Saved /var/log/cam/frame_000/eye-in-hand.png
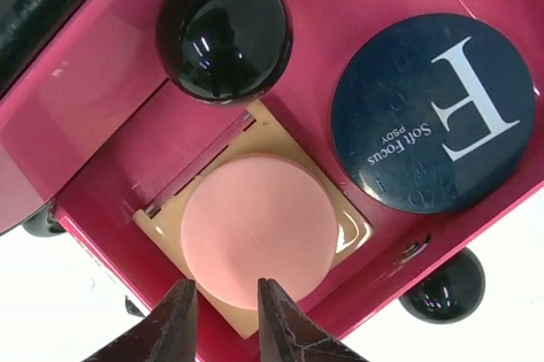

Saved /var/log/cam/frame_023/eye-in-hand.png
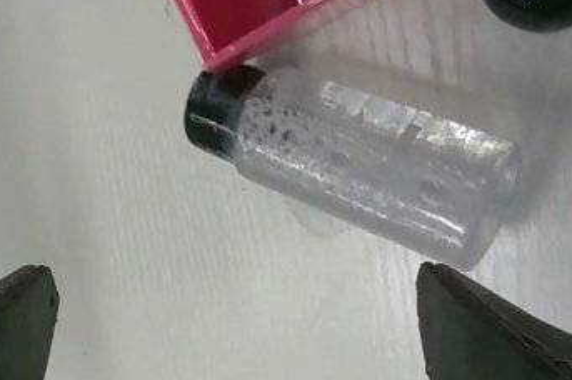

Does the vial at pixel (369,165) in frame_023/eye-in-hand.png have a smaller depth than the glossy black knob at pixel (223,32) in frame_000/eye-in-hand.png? No
